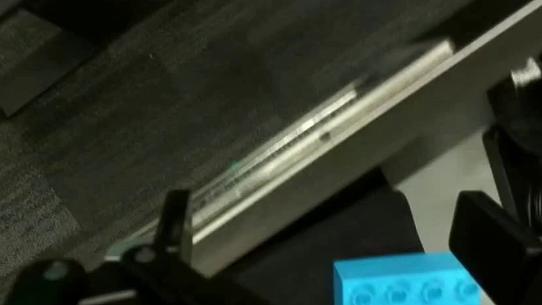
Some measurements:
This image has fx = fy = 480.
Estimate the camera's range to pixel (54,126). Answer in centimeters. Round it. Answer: It's roughly 109cm from the lens.
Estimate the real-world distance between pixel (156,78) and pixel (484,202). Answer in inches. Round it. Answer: I get 41in.
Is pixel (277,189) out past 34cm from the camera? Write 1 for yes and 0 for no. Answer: 0
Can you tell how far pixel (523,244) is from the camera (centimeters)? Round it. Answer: Its depth is about 13cm.
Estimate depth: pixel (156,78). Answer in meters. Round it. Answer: Pixel (156,78) sits about 1.12m away.
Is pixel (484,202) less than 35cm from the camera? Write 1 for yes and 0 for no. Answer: 1
